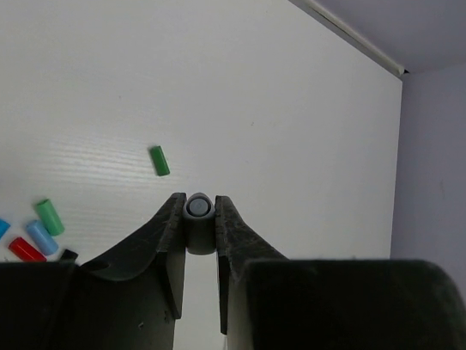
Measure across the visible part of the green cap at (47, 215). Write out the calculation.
Real span ≈ 3.1 cm
Opposite edges: (40, 201), (58, 234)
Span in the image = √((58 − 40)² + (234 − 201)²) = 38 px
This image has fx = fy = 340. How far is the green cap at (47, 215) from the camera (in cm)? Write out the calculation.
Distance from the camera = focal length × real span ÷ span in the image = 340 × 3.1 ÷ 38 = 27.7 cm
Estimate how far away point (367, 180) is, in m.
0.641
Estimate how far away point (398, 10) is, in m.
0.528
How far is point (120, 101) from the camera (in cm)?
32.3
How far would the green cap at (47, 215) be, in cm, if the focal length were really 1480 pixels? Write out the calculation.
Distance from the camera = focal length × real span ÷ span in the image = 1480 × 3.1 ÷ 38 = 120.7 cm
